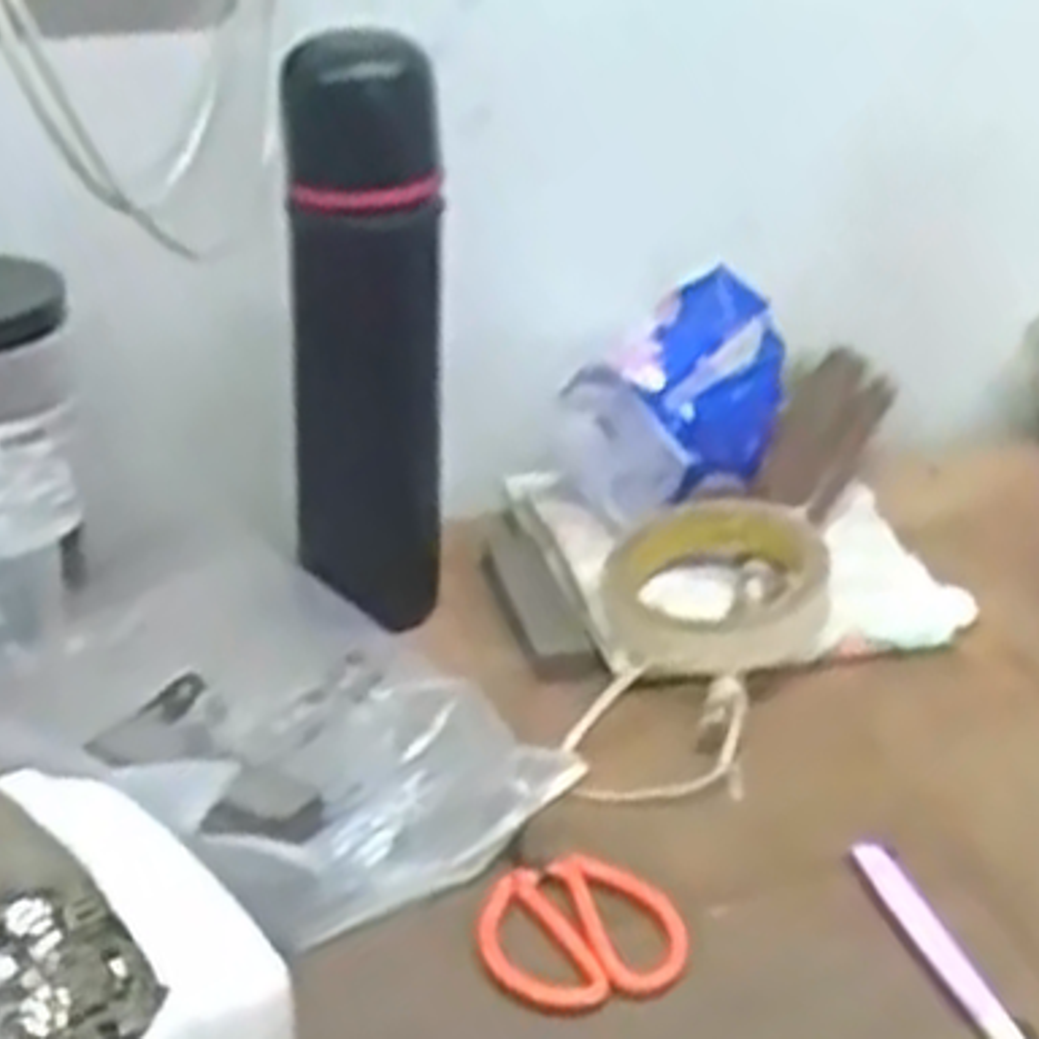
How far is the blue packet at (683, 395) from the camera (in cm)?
91.3
